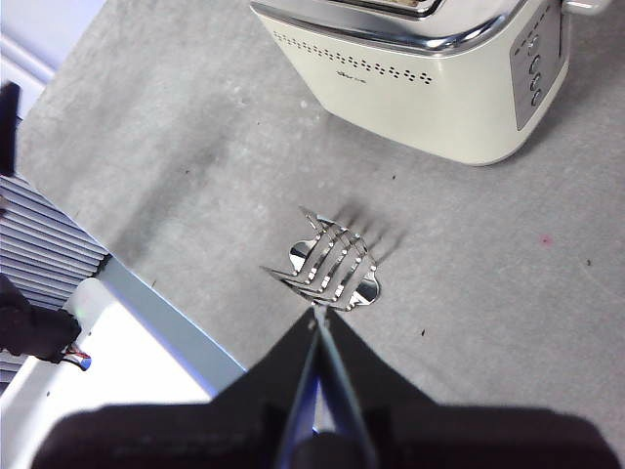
<question>how far left or right do the fingers have to go to be in line with the rack at 330,263
No need to be exact.</question>
<answer>1 centimetre to the right.</answer>
<question>By how much, and which way, is the toaster at 429,74 off to the side of the gripper? No need to be exact.</question>
<answer>8 centimetres to the right.</answer>
<question>Distance from the jaw tips to the rack at 330,263 along the approach axis? No need to be exact.</question>
<answer>32 centimetres.</answer>
